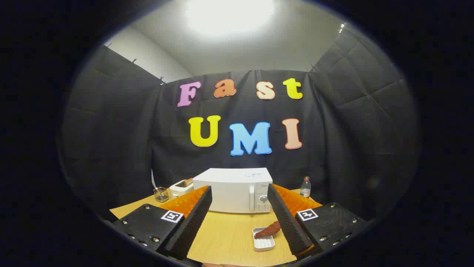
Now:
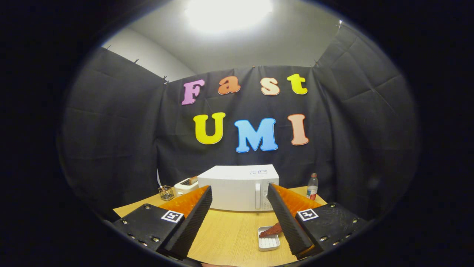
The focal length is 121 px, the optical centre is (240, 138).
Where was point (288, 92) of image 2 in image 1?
[283, 96]
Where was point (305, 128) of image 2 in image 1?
[299, 133]
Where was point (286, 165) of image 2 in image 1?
[280, 168]
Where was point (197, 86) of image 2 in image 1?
[194, 88]
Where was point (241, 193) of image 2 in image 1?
[236, 196]
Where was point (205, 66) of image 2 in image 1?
[202, 68]
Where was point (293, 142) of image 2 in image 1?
[287, 146]
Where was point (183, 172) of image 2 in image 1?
[177, 174]
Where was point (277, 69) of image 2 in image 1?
[274, 73]
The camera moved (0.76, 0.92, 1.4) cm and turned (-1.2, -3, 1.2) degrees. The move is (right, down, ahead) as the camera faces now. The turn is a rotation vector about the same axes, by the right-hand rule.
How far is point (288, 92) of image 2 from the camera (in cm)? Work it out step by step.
Same point in image 1: (283, 96)
Lens distortion: too large to triangulate
Depth ≈ 102.8 cm
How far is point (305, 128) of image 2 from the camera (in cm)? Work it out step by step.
Same point in image 1: (299, 133)
Lens distortion: too large to triangulate
Depth ≈ 94.7 cm
